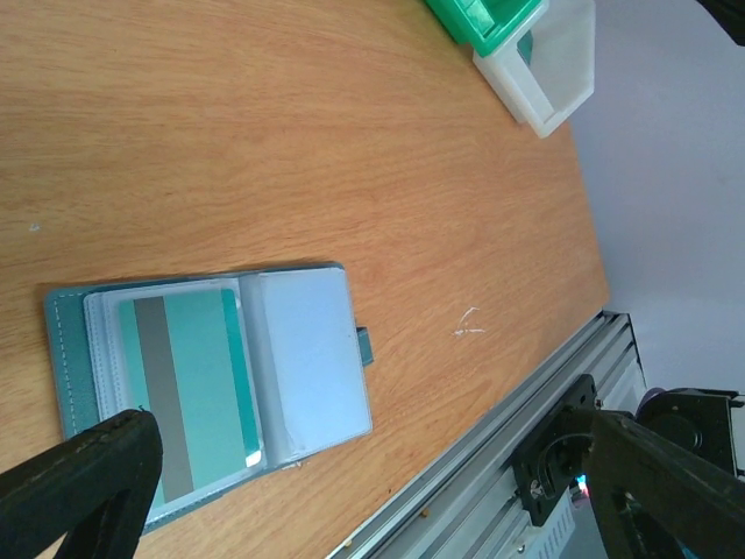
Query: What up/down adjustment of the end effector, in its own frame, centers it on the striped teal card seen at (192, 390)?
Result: 6.1 cm down
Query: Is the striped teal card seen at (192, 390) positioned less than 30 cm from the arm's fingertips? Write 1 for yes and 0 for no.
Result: 1
